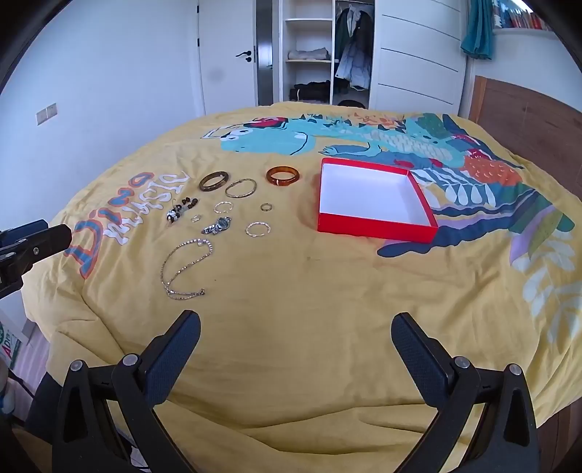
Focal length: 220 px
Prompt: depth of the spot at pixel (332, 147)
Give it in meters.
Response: Its depth is about 0.619 meters.

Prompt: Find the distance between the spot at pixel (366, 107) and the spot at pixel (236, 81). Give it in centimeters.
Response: I get 122.5 centimeters.

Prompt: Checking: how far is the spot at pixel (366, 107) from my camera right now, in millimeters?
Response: Close to 1725 millimeters.

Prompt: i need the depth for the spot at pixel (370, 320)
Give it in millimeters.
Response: Around 242 millimeters.

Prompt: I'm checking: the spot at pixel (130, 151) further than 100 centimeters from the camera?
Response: yes

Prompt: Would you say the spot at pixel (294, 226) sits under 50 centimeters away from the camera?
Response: yes

